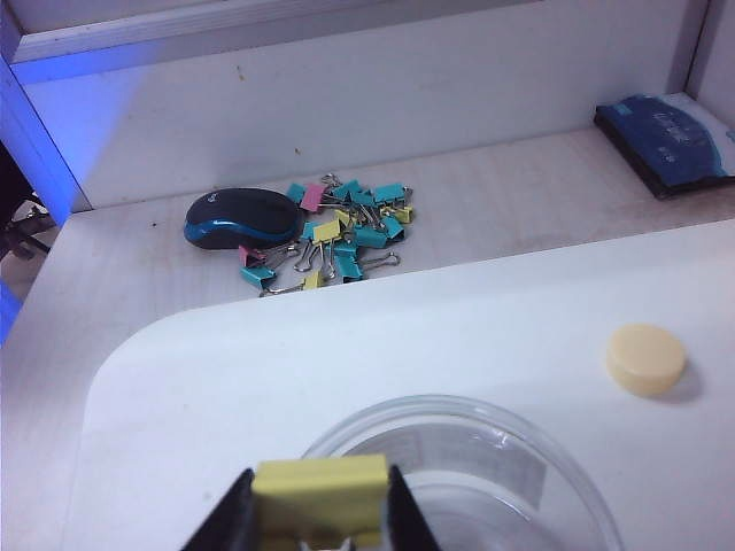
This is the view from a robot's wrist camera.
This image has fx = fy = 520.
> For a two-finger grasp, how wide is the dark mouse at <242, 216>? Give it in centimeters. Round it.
5 cm
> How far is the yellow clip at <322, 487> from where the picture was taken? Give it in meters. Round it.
0.10 m
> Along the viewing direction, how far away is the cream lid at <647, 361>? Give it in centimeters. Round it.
24 cm
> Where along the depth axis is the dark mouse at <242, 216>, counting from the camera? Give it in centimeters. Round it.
43 cm
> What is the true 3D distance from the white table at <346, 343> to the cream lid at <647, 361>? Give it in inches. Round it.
6 in
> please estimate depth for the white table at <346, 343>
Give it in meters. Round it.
0.28 m
